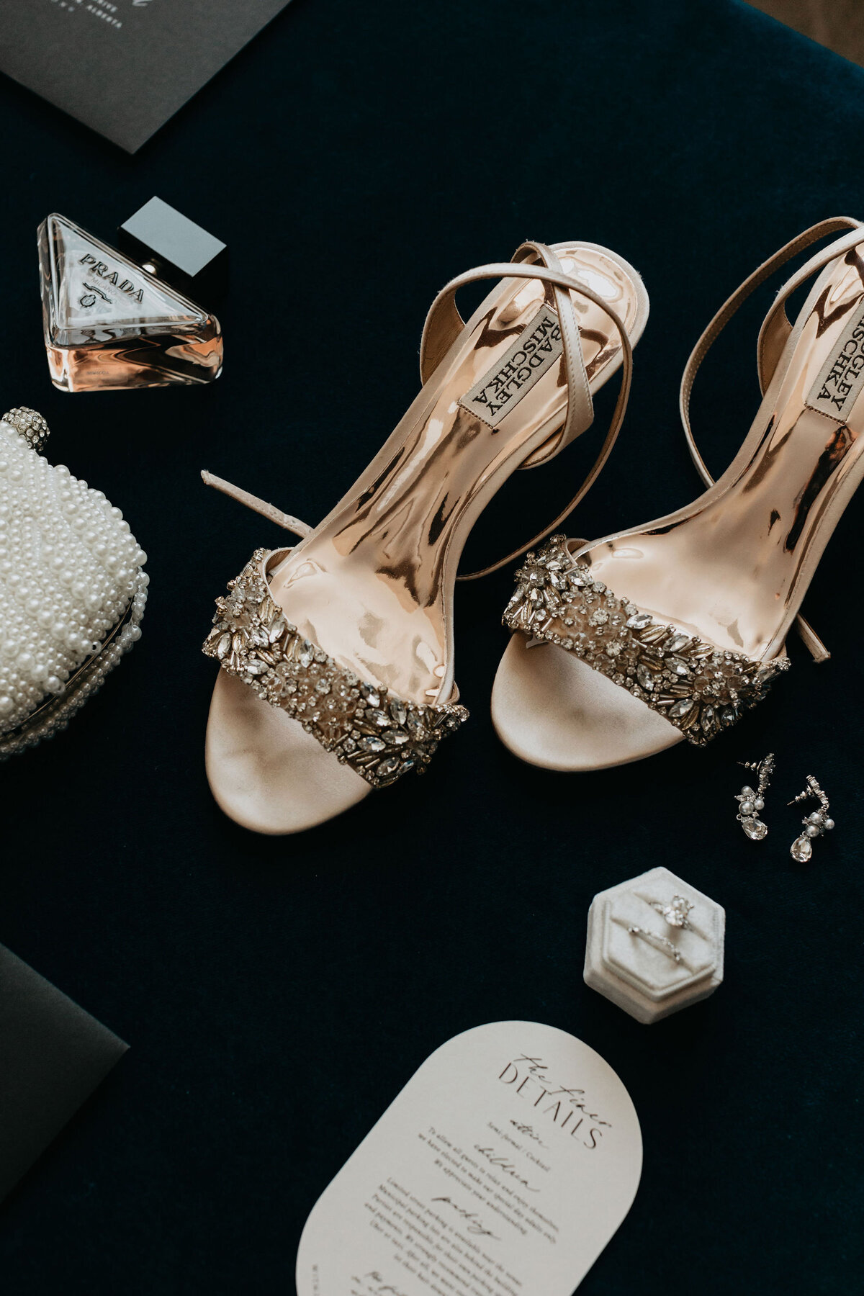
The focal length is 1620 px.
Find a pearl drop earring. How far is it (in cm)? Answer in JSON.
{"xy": [811, 822], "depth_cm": 53.4}
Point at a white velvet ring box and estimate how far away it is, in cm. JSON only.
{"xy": [653, 946], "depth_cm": 49.7}
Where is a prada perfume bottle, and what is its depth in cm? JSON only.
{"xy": [129, 304], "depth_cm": 55.2}
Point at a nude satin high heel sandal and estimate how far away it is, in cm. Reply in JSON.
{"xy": [400, 543], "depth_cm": 53.3}
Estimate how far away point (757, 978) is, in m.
0.520
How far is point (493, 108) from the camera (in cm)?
62.6
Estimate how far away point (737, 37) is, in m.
0.642
